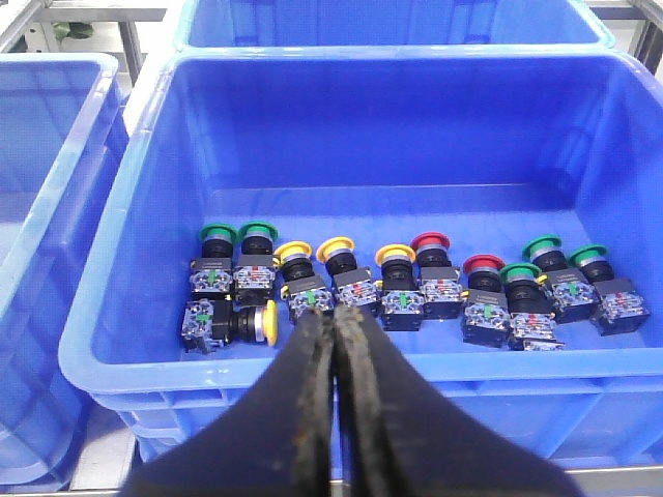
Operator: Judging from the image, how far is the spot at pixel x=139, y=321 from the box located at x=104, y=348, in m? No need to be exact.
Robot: 0.06m
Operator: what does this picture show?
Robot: a blue plastic bin holding a bunch of push-button switches with green, yellow and red tops.
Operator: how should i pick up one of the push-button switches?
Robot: grip it gently by the sides
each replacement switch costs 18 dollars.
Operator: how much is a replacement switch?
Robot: a replacement switch costs 18 dollars.
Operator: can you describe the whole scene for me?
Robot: a blue plastic bin sits in the middle with push-button switches spread across its floor, their tops coloured green, yellow and red. more blue bins are visible to the left and behind it. a dark, blurry gripper pokes in from the bottom of the view.
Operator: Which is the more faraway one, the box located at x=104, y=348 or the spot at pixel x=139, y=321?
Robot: the spot at pixel x=139, y=321
